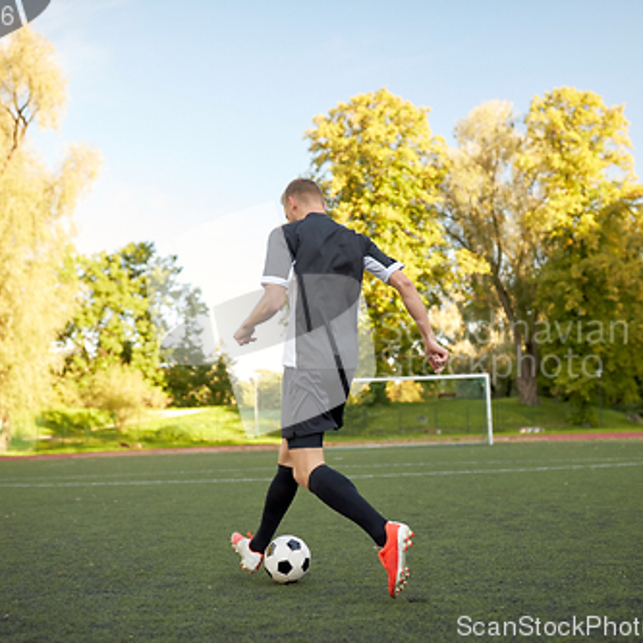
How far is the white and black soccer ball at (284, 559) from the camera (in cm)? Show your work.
Opposite edges: (286, 534), (286, 583)
Physical span ≈ 24.7 cm
Span in pixels = 583 - 534 = 49 px
Focal length ≈ 750 px
Depth = focal length * physical span / span in pixels = 750 * 24.7 / 49 = 378.1 cm
